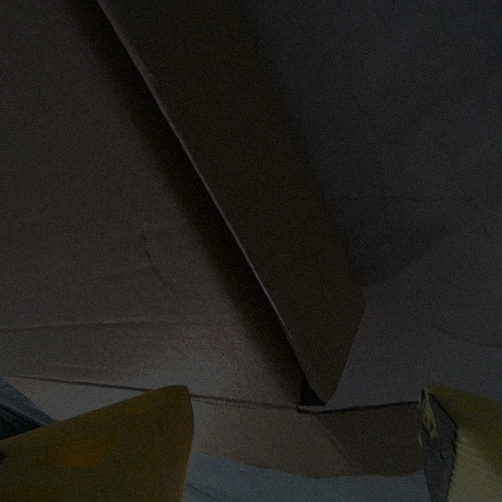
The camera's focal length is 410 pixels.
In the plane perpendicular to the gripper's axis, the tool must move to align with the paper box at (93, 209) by 4.8 cm left and 4.0 cm up.
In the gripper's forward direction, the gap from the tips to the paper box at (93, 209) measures 2.1 cm.
